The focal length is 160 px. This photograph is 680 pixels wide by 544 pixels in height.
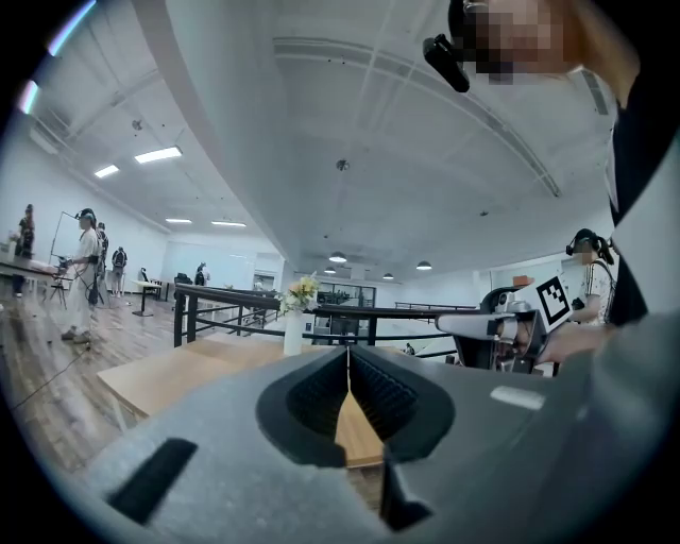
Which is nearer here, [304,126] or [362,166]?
[304,126]

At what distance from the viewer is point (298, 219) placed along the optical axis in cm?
396.2

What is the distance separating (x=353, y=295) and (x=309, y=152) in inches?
204.74

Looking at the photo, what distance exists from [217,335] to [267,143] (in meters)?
2.163

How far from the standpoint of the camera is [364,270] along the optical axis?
6.436 metres

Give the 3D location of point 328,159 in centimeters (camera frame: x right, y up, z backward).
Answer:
(-25.2, 182.0, -235.8)

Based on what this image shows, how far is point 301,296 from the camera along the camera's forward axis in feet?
2.505

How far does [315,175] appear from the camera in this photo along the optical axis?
8.846 feet

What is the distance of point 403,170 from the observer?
239.1 centimetres

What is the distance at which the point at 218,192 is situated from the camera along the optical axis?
116.85 inches

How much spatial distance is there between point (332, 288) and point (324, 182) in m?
4.305

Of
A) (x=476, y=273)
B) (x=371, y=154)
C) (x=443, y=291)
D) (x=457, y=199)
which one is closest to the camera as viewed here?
(x=371, y=154)

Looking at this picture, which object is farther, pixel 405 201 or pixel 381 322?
pixel 381 322

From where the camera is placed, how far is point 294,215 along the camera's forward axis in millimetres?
3746

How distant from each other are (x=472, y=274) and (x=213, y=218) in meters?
8.321

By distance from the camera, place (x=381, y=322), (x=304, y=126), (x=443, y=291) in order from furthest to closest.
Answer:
1. (x=381, y=322)
2. (x=443, y=291)
3. (x=304, y=126)

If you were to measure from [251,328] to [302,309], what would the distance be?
56.2cm

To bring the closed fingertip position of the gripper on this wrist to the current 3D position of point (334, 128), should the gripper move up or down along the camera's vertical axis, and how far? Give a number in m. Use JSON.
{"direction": "up", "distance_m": 2.053}

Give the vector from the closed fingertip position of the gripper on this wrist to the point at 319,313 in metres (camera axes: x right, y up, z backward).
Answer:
(-0.181, -0.259, -0.986)

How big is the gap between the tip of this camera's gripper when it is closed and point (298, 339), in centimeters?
76.6

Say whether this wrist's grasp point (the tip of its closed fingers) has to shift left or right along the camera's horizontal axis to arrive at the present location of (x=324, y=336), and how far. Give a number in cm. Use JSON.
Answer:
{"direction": "left", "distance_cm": 14.9}

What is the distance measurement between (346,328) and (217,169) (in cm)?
642.3

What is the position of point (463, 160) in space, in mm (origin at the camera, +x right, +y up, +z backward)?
(1922, 1748, -1930)

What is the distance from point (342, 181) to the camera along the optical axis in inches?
109.76

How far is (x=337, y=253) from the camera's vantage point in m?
4.371

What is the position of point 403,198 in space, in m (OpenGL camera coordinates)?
(1.204, 1.457, -3.012)

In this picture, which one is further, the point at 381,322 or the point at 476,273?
the point at 381,322
